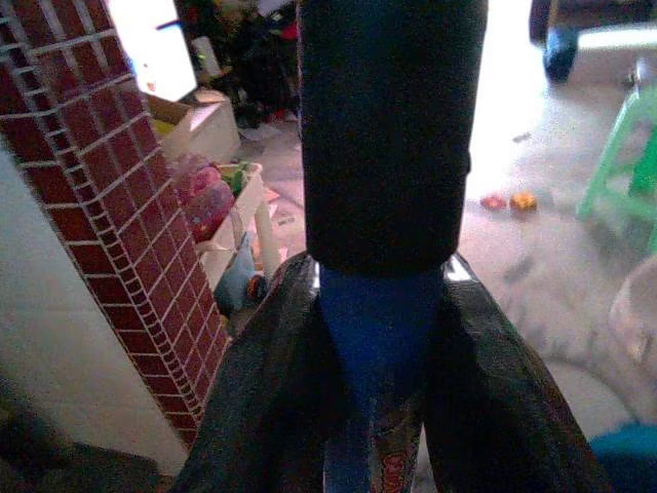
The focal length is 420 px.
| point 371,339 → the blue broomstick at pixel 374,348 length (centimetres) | 0.2 |
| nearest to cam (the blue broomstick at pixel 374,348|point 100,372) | blue broomstick at pixel 374,348 |
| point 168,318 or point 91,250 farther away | point 168,318 |
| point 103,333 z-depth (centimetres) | 57.6 |
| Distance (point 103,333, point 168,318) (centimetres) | 8.8 |
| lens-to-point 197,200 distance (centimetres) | 85.5 |
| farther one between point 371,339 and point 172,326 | point 172,326 |
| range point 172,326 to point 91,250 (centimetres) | 17.2 |
